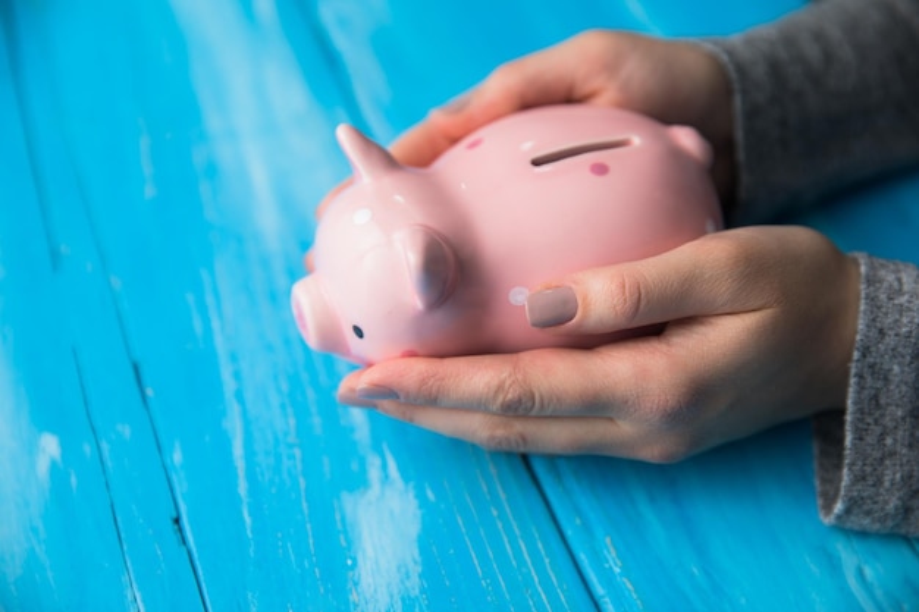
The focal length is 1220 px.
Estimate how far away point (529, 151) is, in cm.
38.7
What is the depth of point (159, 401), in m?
0.434
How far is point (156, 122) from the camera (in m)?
0.506
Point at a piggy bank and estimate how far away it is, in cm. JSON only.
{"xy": [495, 231], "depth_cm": 37.6}
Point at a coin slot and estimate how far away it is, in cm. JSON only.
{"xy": [580, 150], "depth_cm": 38.9}
